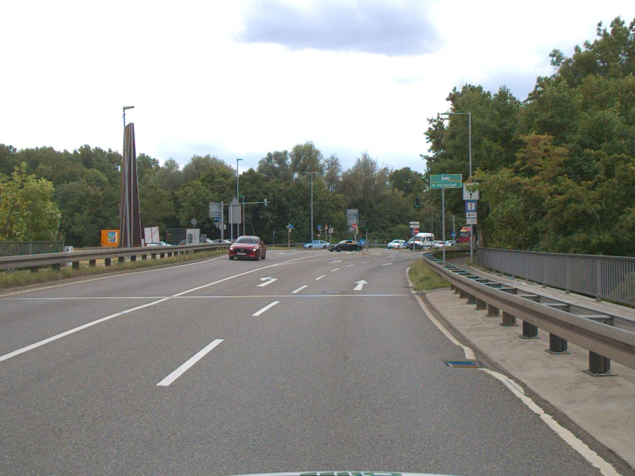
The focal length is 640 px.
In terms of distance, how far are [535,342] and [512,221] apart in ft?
76.9

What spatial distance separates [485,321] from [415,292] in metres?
7.43

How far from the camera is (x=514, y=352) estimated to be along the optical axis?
846cm

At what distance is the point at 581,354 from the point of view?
26.0 feet

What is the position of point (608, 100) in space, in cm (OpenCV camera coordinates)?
(1505, -677, 3311)

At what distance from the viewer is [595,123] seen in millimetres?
30775

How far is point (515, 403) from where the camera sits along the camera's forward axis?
610 centimetres

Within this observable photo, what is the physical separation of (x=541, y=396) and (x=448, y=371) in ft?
5.08

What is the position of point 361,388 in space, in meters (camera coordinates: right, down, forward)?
(0.46, 1.49, 6.69)

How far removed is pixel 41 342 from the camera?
8.62 meters

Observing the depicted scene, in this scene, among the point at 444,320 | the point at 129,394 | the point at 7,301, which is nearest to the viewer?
the point at 129,394

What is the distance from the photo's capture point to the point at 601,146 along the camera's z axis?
29.7 metres

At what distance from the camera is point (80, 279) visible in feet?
64.0

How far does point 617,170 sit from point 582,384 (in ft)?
68.9

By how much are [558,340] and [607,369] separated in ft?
4.37

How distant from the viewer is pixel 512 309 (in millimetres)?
9395

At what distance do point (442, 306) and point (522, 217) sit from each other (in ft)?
73.7

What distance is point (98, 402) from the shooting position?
5765 mm

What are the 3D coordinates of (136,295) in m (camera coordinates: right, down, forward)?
(-4.44, 1.35, 15.75)

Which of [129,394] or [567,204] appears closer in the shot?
[129,394]

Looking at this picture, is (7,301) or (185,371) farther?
(7,301)

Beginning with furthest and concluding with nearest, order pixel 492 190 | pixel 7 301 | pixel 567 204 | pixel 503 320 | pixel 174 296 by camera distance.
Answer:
pixel 492 190, pixel 567 204, pixel 174 296, pixel 7 301, pixel 503 320

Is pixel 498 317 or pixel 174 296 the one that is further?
pixel 174 296
